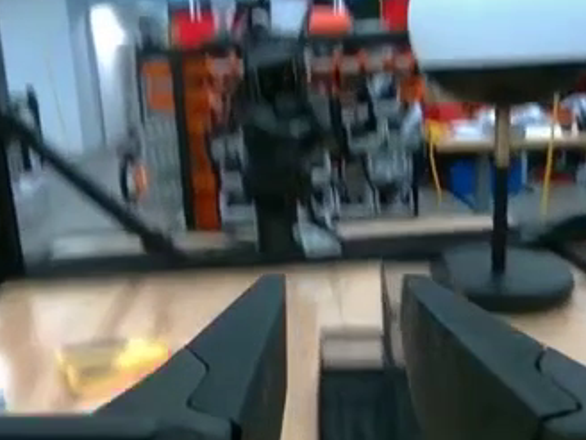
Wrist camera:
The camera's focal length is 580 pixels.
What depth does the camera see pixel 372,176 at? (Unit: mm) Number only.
2325

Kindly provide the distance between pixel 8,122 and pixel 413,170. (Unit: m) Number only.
1.839

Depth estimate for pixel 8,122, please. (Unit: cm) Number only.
69.4

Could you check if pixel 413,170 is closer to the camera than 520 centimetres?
yes

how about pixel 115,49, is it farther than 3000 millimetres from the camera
yes

